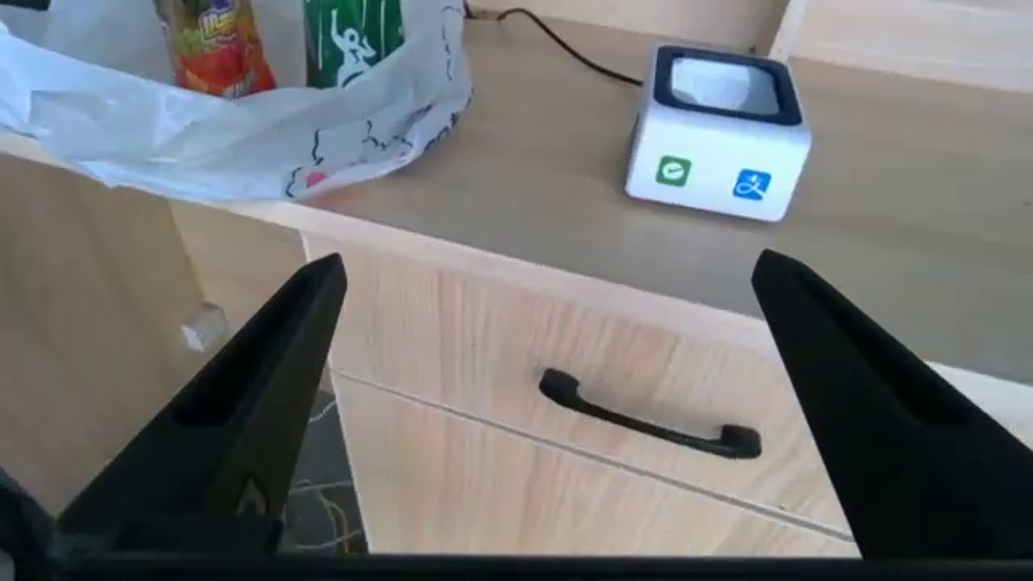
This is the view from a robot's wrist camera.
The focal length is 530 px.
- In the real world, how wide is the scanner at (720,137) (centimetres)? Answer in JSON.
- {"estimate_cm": 9.6}
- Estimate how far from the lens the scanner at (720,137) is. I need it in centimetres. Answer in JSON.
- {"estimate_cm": 29.9}
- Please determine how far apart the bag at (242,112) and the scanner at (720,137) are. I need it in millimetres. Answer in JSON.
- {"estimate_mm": 245}
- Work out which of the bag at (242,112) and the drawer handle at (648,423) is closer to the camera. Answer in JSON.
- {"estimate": "bag"}
